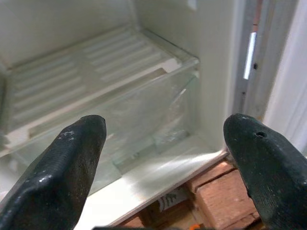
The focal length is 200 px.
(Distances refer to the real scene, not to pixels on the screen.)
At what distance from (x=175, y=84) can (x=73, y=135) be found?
1.071 feet

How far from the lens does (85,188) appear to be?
0.07m

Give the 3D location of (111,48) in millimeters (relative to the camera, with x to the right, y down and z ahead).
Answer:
(-88, -134, 391)

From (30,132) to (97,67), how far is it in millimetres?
150

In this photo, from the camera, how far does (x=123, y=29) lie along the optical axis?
0.45 metres

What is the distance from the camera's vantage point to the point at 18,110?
305 millimetres

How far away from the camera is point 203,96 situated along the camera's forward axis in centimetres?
42.0

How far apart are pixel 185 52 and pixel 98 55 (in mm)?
170

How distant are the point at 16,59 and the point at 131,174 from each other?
1.203 feet

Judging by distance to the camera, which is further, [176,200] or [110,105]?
[176,200]

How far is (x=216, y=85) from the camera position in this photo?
14.15 inches

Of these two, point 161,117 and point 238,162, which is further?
point 161,117

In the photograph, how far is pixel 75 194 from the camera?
6.5 centimetres

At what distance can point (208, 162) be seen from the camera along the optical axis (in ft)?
1.52

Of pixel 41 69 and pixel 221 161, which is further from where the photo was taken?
pixel 221 161

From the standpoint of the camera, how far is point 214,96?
38.1 cm

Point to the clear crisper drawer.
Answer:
[143,119]

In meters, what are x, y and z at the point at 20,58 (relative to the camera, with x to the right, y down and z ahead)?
(-0.301, -0.127, 0.436)

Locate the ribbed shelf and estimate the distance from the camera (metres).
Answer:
(92, 62), 0.368 metres
